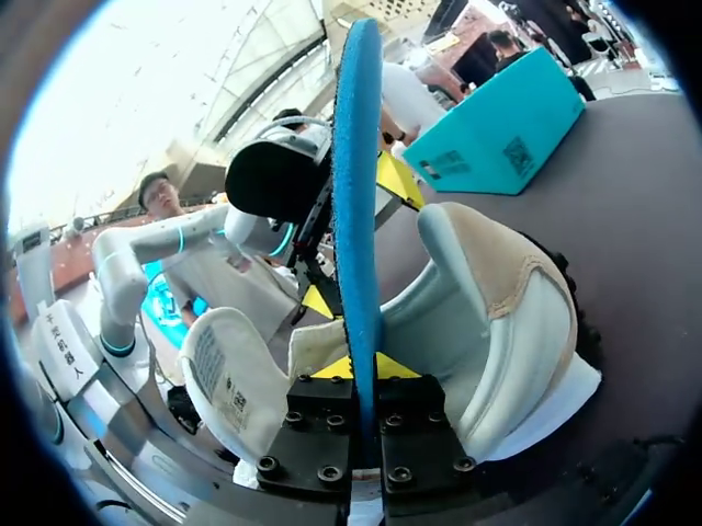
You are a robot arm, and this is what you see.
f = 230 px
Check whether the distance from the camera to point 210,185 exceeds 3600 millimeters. Yes.
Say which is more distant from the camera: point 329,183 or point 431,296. Point 329,183.
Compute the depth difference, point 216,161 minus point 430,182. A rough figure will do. 3795 millimeters.
